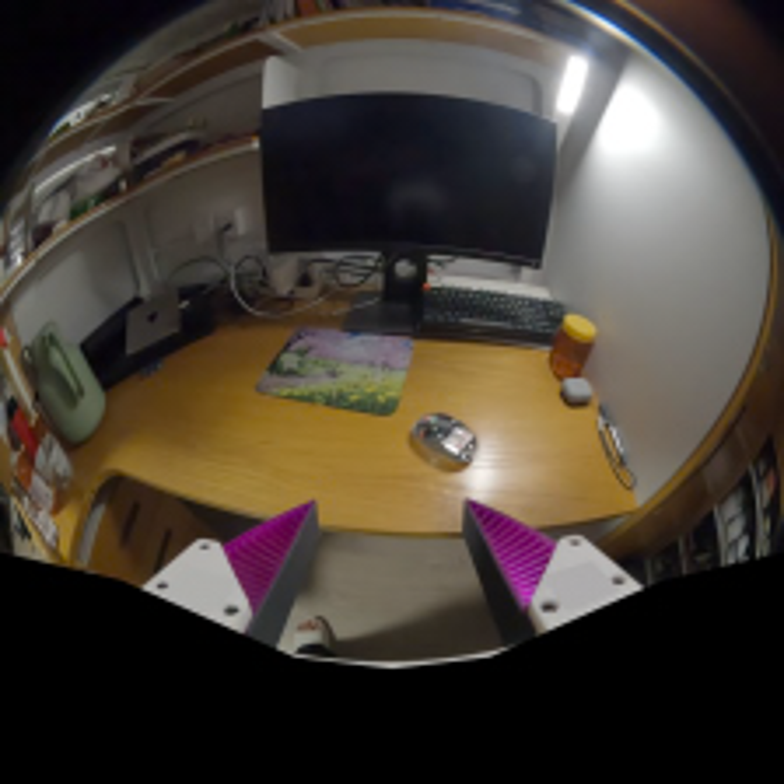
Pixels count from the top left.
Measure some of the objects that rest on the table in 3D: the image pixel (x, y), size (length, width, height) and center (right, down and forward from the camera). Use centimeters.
1. silver computer mouse: [442, 439], [9.6, 6.5, 3.2], [7.6, 7.1, 43.8] cm

